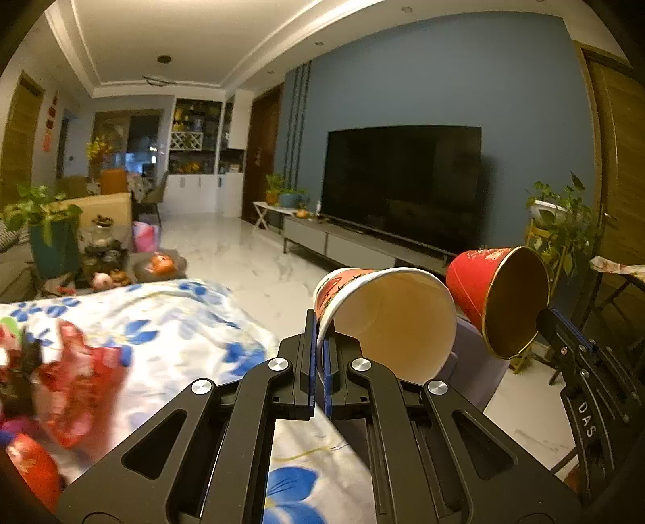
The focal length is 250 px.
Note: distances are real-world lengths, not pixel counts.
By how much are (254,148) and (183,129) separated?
165.4cm

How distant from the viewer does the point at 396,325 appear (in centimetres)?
14.7

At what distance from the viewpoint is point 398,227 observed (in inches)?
66.97

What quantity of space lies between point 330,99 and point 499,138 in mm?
1817

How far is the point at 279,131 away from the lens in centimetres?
312.8

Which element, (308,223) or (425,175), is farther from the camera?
(308,223)

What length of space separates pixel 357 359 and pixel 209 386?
5.1 centimetres

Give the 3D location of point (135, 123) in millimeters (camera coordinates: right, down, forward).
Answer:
(-3524, -2543, 3140)

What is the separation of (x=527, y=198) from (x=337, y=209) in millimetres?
1567

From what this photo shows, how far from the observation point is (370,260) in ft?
5.360

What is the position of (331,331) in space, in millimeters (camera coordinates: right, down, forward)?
(4, 32, 101)

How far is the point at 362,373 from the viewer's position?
74 mm

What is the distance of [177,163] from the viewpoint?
395.2 cm

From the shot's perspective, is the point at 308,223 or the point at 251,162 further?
the point at 251,162

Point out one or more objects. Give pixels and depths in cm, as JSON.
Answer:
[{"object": "white paper cup", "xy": [386, 318], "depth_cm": 15.3}, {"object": "red cup", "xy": [500, 298], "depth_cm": 16.1}]

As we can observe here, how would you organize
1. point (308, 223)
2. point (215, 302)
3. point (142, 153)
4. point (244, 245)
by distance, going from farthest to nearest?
point (142, 153) → point (244, 245) → point (308, 223) → point (215, 302)

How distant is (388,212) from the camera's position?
176.0cm

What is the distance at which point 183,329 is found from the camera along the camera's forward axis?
26.8 cm
